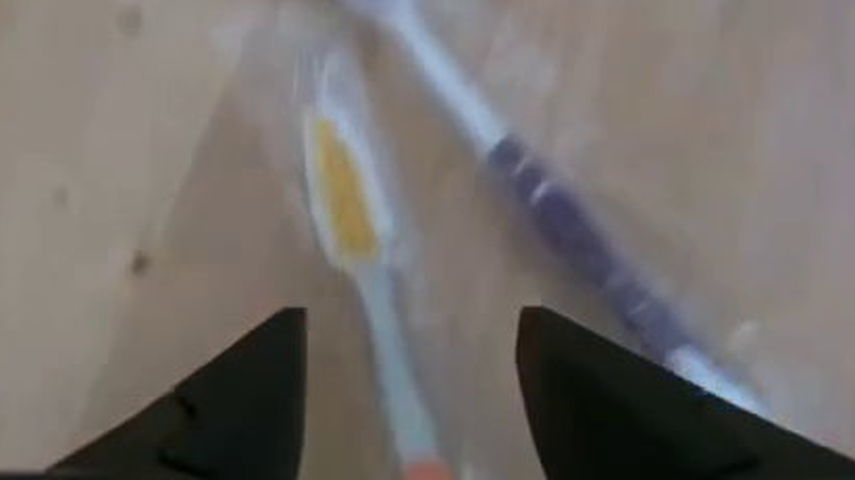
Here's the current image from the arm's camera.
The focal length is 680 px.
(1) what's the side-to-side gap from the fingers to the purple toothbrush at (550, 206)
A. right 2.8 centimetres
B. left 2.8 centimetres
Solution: A
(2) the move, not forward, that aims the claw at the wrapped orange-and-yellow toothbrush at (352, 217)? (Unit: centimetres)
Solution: Left 0.9 centimetres / up 1.1 centimetres.
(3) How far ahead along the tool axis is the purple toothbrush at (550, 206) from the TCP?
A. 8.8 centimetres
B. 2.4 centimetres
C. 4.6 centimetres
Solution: B
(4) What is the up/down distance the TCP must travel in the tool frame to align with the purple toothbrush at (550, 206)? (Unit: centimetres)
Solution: Up 1.3 centimetres.
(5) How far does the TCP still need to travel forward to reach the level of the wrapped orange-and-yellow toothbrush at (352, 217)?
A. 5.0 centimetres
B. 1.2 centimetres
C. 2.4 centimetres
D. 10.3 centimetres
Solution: C
